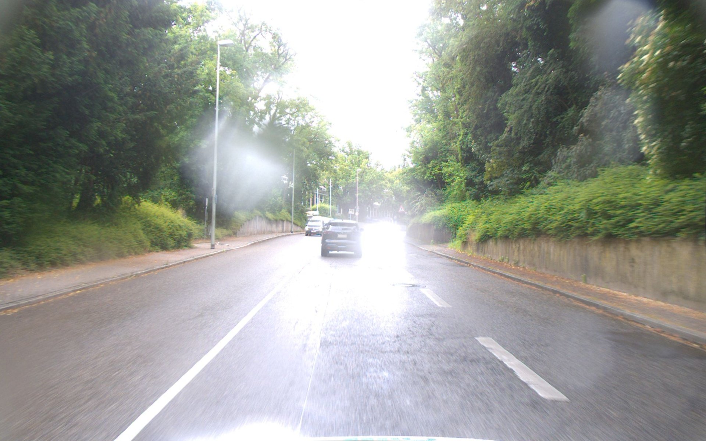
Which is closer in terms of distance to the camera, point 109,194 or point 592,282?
point 592,282

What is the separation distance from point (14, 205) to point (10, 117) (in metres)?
2.73

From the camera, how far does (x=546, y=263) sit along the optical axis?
18617mm

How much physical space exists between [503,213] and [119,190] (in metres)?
14.7

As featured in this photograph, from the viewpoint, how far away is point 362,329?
8.60 metres

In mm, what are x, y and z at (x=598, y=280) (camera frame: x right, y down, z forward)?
(5974, 1508, 14807)

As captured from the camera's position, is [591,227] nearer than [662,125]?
No

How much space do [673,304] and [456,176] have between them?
111 feet

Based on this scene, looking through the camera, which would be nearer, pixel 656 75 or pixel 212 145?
pixel 656 75

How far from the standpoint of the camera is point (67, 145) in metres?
15.5

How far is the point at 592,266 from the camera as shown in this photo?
49.8 ft

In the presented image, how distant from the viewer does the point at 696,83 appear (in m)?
11.5

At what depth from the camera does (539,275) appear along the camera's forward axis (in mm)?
18000

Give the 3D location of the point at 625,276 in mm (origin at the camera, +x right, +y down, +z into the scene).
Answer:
(6009, 1278, 13378)

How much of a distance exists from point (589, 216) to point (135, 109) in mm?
15387

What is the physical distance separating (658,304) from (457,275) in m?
7.55

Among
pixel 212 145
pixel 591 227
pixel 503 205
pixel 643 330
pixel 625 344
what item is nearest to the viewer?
pixel 625 344

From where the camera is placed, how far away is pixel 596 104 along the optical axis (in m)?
17.2

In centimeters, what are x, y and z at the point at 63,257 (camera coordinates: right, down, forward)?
(-848, 111, 1704)

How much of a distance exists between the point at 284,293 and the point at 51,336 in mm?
5233

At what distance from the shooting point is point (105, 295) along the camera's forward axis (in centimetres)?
1257

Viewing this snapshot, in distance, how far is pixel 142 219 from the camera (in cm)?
2591

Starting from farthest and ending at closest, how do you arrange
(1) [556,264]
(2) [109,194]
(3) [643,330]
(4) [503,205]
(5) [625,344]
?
1. (4) [503,205]
2. (2) [109,194]
3. (1) [556,264]
4. (3) [643,330]
5. (5) [625,344]
